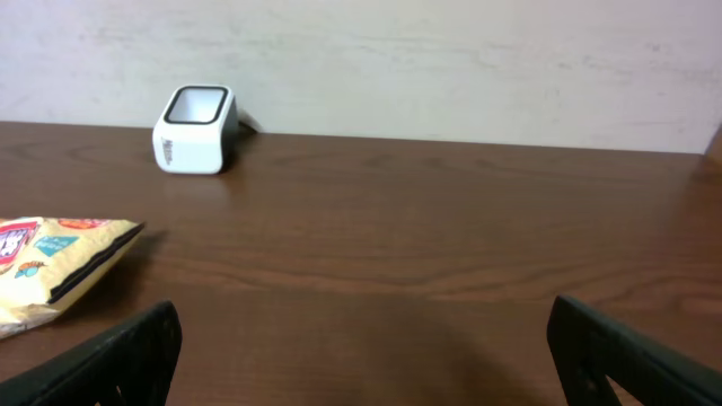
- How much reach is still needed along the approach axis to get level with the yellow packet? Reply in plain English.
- Around 149 mm to go.
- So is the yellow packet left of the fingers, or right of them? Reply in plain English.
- For the yellow packet, it's left.
